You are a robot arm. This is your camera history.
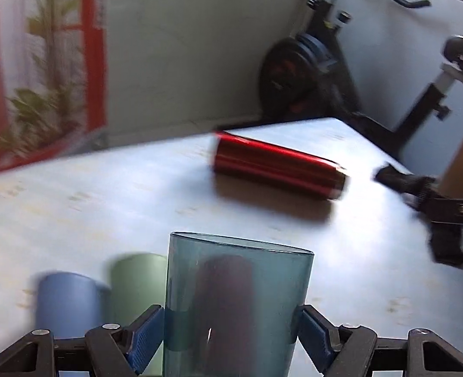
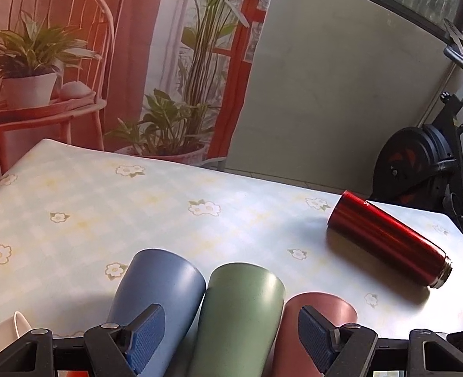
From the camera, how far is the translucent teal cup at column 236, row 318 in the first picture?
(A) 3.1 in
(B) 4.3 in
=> (B)
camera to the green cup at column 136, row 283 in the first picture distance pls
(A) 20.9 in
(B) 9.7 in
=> (B)
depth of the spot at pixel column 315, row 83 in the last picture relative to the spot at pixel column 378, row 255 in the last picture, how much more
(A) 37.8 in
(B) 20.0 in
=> (A)
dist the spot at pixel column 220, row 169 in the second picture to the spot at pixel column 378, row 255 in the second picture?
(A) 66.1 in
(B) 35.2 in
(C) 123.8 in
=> (B)
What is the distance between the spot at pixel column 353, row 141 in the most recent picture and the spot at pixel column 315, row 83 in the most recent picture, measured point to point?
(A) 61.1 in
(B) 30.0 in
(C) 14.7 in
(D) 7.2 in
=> (C)
